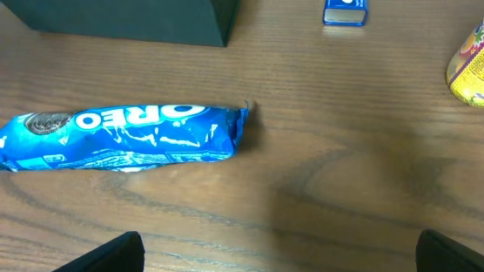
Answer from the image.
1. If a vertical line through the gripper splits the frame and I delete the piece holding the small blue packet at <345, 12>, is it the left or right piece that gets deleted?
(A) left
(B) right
(B)
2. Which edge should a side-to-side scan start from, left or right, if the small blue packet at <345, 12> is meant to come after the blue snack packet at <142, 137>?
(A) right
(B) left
(B)
